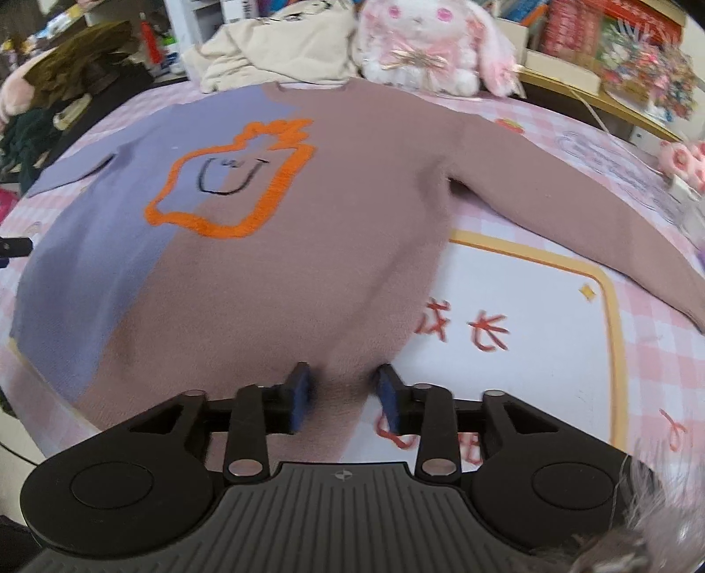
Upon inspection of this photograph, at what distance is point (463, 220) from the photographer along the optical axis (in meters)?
0.228

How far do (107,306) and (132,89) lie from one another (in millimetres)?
679

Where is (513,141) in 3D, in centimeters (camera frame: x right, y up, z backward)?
(17.3, 15.3, -27.2)

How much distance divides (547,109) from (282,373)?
0.480 meters

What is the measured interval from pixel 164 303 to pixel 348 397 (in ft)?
0.394

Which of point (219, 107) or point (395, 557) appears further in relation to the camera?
point (219, 107)

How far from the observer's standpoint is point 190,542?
0.035 m

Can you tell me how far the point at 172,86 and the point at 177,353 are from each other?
0.645 m

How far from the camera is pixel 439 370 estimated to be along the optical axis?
0.167m

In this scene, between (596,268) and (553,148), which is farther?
(553,148)

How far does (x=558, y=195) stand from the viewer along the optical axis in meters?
0.231

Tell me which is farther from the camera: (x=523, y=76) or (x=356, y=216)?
(x=523, y=76)

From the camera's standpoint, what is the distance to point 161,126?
35.7cm

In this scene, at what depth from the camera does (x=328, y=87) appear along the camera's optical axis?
393 millimetres

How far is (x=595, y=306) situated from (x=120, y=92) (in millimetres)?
875

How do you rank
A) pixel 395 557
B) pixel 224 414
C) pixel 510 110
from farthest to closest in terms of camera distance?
pixel 510 110, pixel 224 414, pixel 395 557

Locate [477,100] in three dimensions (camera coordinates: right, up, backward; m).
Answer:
(0.179, 0.251, -0.348)

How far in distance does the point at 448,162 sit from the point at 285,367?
209 mm

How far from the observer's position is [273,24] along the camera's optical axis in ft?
1.309

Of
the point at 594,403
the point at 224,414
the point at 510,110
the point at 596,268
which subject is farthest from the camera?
the point at 510,110

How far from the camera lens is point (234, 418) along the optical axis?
7.5 centimetres

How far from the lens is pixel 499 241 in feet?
0.701

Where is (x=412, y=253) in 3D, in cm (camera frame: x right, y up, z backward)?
(4.3, 2.4, -19.4)
